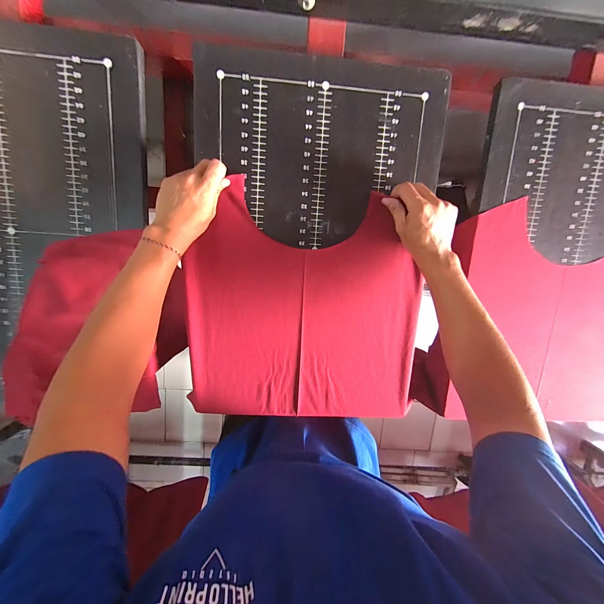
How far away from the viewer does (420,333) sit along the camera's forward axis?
1.976 feet

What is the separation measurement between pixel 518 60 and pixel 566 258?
0.415m

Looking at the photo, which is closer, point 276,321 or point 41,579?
point 41,579

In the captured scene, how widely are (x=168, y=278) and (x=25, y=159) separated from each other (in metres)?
0.306

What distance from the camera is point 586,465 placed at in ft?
5.362

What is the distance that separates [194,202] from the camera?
1.177ft

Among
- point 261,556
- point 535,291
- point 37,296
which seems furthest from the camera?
point 535,291

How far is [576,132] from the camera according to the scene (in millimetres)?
435

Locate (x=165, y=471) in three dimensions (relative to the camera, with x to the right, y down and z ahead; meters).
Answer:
(-0.863, 1.070, 1.624)

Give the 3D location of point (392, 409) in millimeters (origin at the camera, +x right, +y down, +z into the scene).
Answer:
(178, 213, 508)

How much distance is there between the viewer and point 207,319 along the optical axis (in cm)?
43.7

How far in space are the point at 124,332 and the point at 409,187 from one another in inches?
16.77

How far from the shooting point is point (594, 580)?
7.46 inches

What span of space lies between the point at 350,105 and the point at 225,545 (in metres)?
0.576

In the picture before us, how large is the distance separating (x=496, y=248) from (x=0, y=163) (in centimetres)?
83.2

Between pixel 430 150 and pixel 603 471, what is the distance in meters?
2.397

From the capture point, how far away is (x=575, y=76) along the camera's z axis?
470 millimetres

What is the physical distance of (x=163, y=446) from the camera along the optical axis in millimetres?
1520

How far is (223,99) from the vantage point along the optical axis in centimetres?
39.3

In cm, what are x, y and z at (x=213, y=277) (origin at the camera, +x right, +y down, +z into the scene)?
(-14.6, -4.1, 42.6)

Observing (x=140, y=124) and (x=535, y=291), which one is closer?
(x=140, y=124)

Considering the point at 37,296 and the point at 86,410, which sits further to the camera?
the point at 37,296

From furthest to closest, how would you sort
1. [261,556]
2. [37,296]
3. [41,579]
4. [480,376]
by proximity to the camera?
[37,296] → [480,376] → [261,556] → [41,579]
